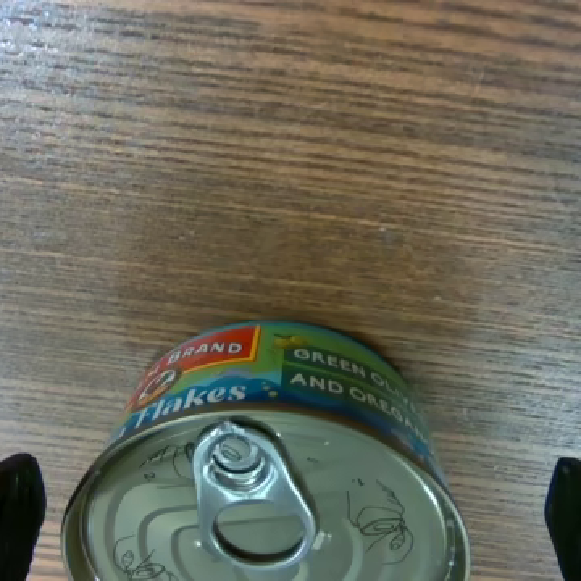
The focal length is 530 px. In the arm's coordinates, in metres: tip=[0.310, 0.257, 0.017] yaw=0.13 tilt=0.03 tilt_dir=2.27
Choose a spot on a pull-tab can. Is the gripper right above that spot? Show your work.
Pull-tab can: pixel (262, 478)
Going straight down, the gripper lands at: (294, 481)
Offset right in the image ≈ -0.006 m
Offset up in the image ≈ 0.004 m
Image right, in the arm's axes = (cos(yaw), sin(yaw)) = (cos(0.13), sin(0.13)) = (0.992, 0.130)
Image up, in the arm's axes = (-sin(yaw), cos(yaw)) = (-0.130, 0.992)
Move = offset right × image right + offset up × image up = -0.006 × (0.992, 0.130) + 0.004 × (-0.130, 0.992) = (-0.006, 0.003) m
New position = tip + move = (0.310, 0.257) + (-0.006, 0.003) = (0.304, 0.260) m
Length of the move = √((-0.006)² + 0.003²) = 0.007 m
Lined up (within 0.02 m)? 0.007 < 0.02, so yes
